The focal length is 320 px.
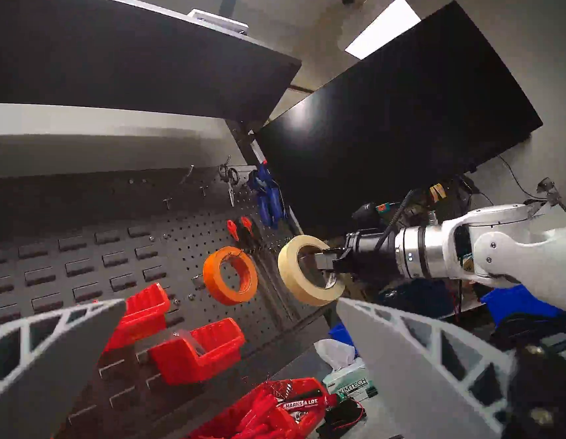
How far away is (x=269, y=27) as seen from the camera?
233.1 centimetres

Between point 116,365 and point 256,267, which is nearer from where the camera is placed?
point 116,365

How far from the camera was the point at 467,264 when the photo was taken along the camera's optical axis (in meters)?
0.442

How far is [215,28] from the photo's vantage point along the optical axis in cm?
68.7

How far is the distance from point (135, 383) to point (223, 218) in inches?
18.28

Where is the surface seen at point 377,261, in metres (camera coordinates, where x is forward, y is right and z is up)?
(0.483, 0.139, -0.061)

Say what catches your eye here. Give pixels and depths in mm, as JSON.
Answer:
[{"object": "orange tape roll", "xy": [211, 273], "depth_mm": 622}, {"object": "cream tape roll", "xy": [286, 268], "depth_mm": 493}]

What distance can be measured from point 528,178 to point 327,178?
186.3 centimetres

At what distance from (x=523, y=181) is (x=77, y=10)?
2448mm

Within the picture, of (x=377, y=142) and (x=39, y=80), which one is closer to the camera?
(x=39, y=80)

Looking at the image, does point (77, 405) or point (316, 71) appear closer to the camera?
point (77, 405)

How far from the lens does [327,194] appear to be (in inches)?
33.06

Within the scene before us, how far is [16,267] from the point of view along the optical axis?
46.5 cm

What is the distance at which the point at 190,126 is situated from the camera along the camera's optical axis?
44.02 inches

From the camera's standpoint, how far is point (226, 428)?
0.560m

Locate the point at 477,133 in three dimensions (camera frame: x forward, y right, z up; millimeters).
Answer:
(718, 436, 189)

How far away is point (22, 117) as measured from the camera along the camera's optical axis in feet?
2.254

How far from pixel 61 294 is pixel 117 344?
18.8 cm
